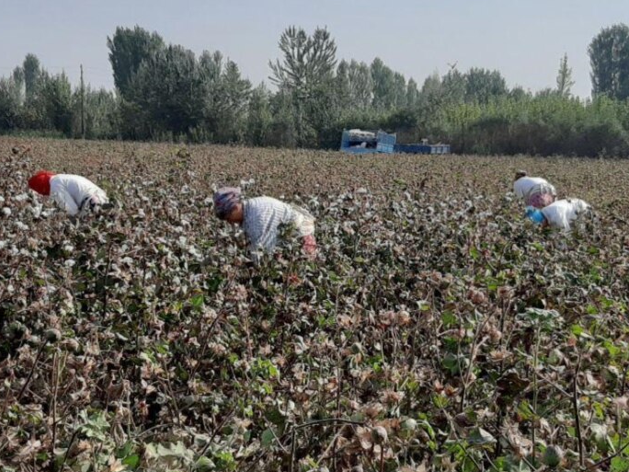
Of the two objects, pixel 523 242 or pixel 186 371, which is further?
pixel 523 242

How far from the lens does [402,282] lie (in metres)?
5.40

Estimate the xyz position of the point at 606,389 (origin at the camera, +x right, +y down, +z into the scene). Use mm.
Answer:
(1075, 570, 3001)

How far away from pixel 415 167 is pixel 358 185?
7795mm

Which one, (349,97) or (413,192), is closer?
(413,192)

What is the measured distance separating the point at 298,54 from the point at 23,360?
60.7 metres

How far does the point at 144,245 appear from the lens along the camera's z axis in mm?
4549

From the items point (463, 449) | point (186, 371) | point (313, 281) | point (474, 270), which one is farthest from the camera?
point (474, 270)

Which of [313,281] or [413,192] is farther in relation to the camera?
[413,192]

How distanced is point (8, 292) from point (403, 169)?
15.7 meters

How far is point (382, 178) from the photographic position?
15.4 metres

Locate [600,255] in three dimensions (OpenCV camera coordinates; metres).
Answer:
(2.16, 0.15, 6.17)

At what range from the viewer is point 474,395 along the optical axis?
2.85 metres

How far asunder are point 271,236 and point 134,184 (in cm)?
431

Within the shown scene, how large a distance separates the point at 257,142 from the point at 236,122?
89.3 inches

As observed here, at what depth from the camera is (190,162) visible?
16.0 m

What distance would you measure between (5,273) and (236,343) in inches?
66.9

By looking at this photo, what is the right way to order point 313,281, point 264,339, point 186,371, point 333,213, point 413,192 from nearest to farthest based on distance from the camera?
1. point 186,371
2. point 264,339
3. point 313,281
4. point 333,213
5. point 413,192

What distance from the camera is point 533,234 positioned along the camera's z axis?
6248 mm

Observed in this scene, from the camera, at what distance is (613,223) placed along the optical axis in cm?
746

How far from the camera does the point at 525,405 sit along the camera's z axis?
2.30 meters

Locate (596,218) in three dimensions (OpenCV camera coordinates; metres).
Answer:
(2.56, -0.16, 7.38)

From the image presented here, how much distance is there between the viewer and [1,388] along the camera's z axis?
2.46m
